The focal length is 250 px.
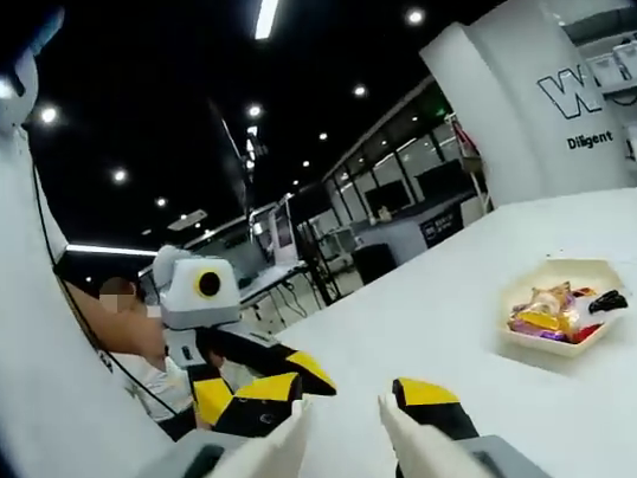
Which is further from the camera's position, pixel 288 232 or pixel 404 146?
pixel 404 146

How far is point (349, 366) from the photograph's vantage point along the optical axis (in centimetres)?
35.8

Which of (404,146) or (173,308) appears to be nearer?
(173,308)

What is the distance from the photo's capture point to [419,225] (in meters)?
2.155

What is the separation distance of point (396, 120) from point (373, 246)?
2485 millimetres

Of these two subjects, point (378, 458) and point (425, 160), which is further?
point (425, 160)

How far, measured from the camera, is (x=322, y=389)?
0.161 meters

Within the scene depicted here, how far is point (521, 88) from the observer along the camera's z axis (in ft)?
4.925

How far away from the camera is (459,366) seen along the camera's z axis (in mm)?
238

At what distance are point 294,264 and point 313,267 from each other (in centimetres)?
15.7

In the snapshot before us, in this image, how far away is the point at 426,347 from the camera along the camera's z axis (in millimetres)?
313

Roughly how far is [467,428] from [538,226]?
2.446 feet

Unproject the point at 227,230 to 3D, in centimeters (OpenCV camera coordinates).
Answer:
(-195.0, -21.9, 514.4)

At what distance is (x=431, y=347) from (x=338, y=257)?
4.520 meters

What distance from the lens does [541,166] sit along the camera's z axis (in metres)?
1.618

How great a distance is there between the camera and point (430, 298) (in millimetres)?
460

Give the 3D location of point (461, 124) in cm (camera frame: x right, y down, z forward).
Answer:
(149.9, -129.4, 219.7)
